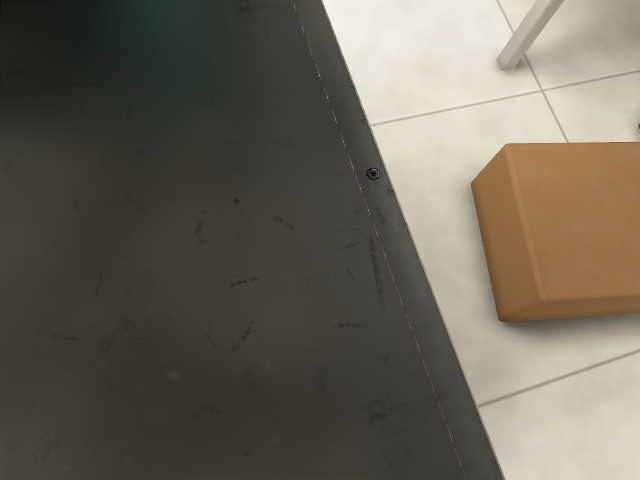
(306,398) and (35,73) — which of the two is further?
(35,73)

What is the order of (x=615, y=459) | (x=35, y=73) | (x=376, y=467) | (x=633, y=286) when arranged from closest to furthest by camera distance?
1. (x=376, y=467)
2. (x=35, y=73)
3. (x=633, y=286)
4. (x=615, y=459)

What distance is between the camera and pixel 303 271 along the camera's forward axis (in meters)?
0.201

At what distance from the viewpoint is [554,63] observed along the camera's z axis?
1.112 meters

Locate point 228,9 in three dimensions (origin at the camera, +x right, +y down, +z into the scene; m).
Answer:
(-0.038, -0.096, 0.236)

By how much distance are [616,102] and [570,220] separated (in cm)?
41.9

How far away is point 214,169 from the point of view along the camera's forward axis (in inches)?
8.26

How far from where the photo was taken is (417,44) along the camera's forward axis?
1078 mm

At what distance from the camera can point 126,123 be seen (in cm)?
21.1

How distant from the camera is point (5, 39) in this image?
0.708 feet

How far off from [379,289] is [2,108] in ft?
0.497

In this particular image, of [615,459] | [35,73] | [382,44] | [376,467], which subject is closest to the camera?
[376,467]

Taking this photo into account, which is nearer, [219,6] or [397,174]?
[219,6]

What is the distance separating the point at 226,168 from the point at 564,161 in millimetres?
774

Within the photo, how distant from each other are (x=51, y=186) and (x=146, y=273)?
4.6cm

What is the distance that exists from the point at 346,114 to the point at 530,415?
2.538 feet

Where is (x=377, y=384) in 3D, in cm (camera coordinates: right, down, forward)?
(1.9, 4.9, 19.1)

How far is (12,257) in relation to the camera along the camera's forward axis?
188 mm

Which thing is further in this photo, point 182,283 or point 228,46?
point 228,46

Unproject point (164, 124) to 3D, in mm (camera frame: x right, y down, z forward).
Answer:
(-58, -43, 213)

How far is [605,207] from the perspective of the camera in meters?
0.845

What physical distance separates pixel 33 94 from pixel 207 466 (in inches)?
5.78

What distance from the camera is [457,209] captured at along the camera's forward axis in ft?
3.173
